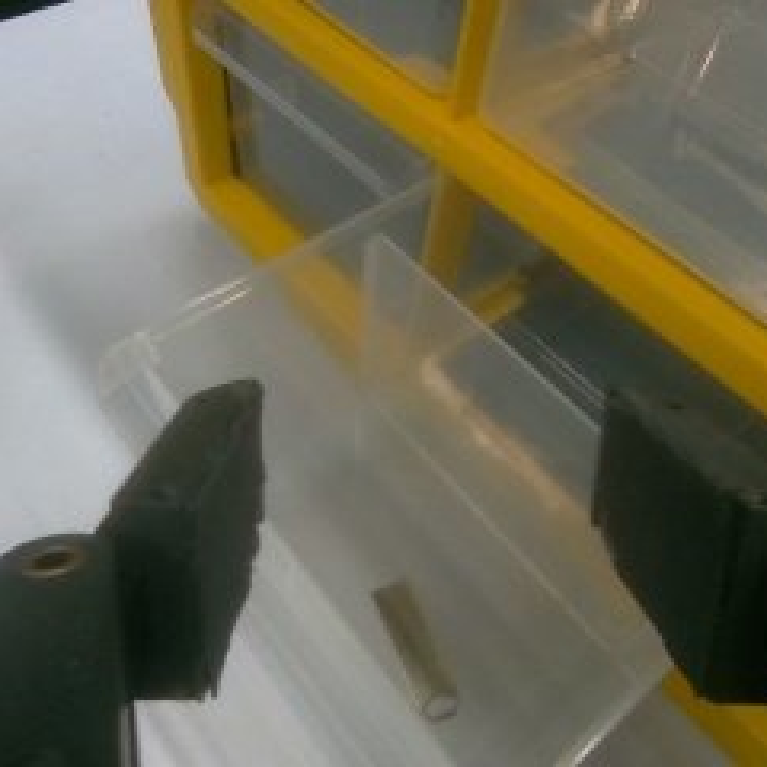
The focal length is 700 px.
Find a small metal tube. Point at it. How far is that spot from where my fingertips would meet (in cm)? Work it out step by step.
Where the fingertips would meet: pixel (421, 424), depth ≈ 11.2 cm
Small metal tube: pixel (413, 650), depth ≈ 21.6 cm
Forward = object depth - fingertip depth = 21.6 - 11.2 = 10.4 cm
Right of the fingertips ≈ 0.6 cm
Down from the fingertips ≈ 7.7 cm
Straight-line distance = sqrt(forward^2 + right^2 + down^2) = sqrt(10.4^2 + 0.6^2 + 7.7^2) = 13.0 cm
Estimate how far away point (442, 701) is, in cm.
20.8
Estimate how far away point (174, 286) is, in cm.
29.4
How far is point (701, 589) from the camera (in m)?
0.077
